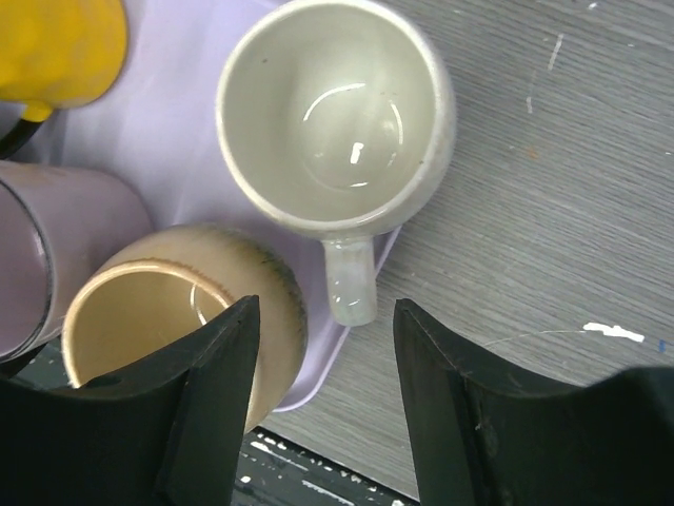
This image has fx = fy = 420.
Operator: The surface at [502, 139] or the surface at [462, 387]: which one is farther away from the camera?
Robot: the surface at [502, 139]
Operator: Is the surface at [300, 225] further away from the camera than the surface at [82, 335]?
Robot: no
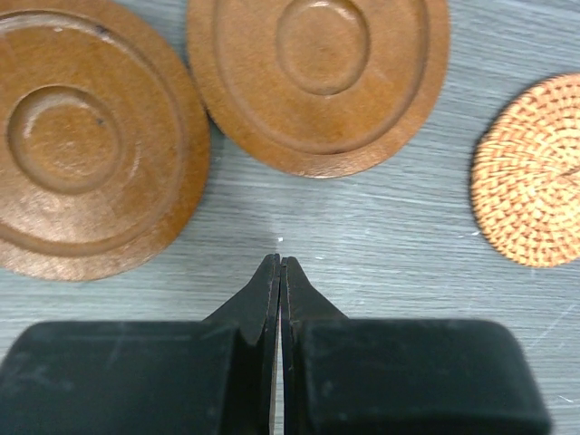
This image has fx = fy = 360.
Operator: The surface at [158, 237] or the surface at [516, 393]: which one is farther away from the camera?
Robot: the surface at [158, 237]
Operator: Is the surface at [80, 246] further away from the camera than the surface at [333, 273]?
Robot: no
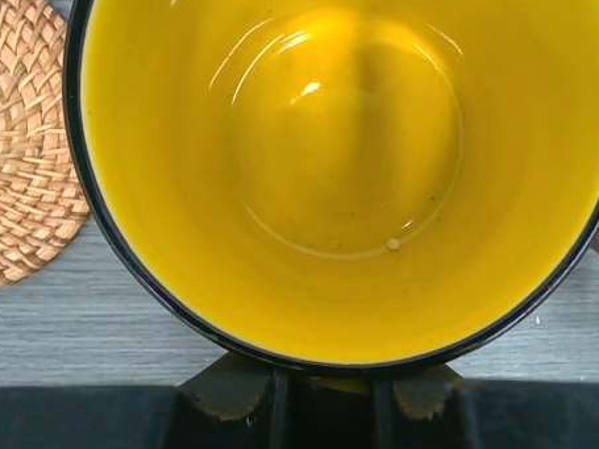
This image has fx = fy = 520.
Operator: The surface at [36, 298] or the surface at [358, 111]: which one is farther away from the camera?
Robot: the surface at [36, 298]
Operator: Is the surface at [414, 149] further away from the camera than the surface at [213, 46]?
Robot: yes
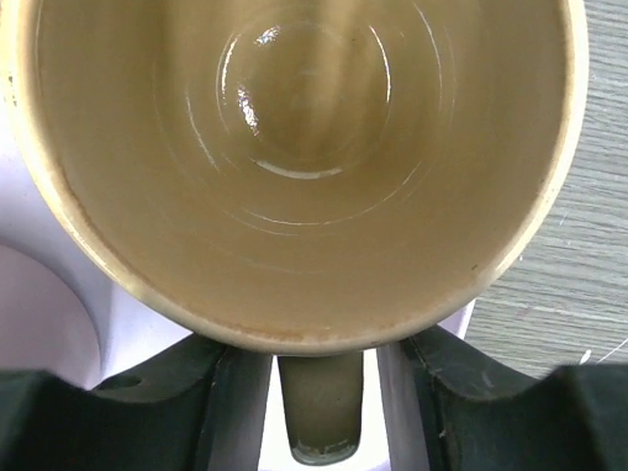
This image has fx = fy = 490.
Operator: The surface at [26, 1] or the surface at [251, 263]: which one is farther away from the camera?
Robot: the surface at [251, 263]
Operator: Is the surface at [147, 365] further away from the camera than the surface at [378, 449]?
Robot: no
